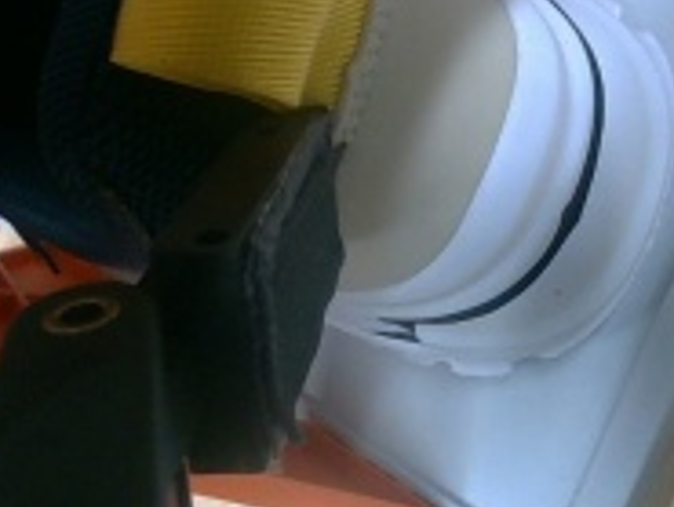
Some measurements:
1. What depth would a depth sensor at the camera report for the shoe seen at 442,122?
about 11.5cm
2. Which has the lower depth value, the surface at 504,118 or the surface at 271,370?
the surface at 271,370
3. What's the camera depth reading for the surface at 366,5?
about 10.4cm
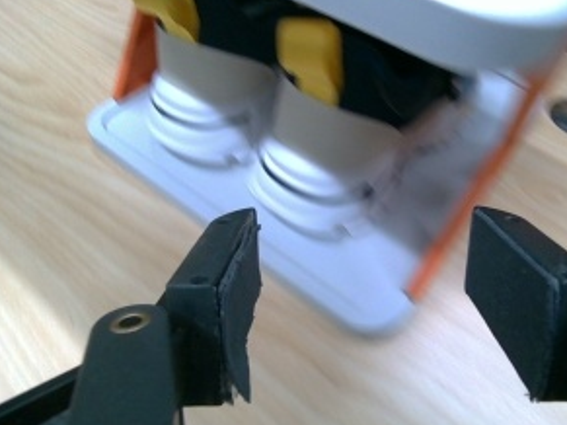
4. What depth would a depth sensor at the camera report for the surface at 80,322?
about 22.6cm
5. Which has the lower depth value, the shoes seen at 297,170 or the surface at 8,137?
the shoes seen at 297,170
6. What's the camera depth reading for the surface at 65,18?
about 38.7cm
